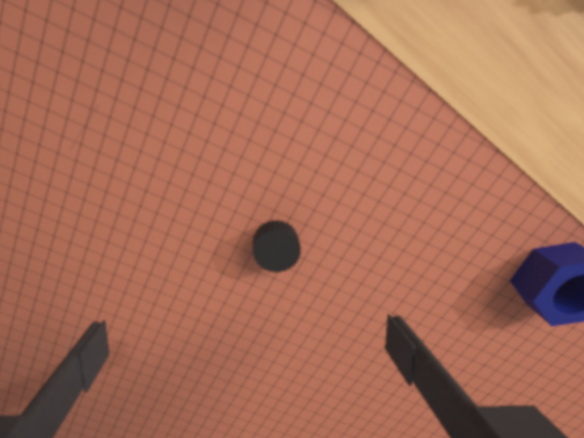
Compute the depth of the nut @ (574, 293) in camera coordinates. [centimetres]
That's 23.2 centimeters.

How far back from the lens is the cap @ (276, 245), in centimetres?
I'd estimate 19.5 centimeters.

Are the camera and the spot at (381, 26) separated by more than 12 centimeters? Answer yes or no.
yes

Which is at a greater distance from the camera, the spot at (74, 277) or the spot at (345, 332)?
Farther: the spot at (345, 332)

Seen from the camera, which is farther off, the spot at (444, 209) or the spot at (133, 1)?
The farther one is the spot at (444, 209).

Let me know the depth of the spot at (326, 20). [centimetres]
16.8 centimeters or so.

